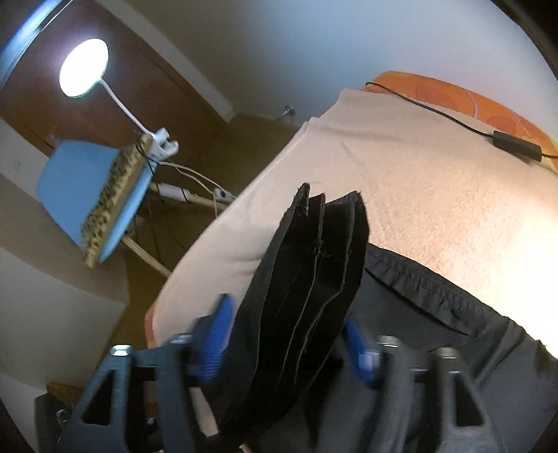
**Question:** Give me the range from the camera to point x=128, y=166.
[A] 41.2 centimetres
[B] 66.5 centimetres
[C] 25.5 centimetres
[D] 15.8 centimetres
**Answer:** [A]

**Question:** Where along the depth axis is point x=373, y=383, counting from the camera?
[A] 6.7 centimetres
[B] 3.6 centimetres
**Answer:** [A]

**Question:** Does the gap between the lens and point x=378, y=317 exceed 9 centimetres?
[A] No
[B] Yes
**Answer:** [B]

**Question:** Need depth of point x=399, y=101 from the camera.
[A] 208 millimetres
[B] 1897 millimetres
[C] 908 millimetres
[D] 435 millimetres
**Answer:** [A]

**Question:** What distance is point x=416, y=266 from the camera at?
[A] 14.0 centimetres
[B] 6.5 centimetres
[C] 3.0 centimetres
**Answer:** [A]

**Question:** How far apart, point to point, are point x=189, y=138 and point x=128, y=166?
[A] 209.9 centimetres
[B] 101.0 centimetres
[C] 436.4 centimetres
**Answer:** [B]

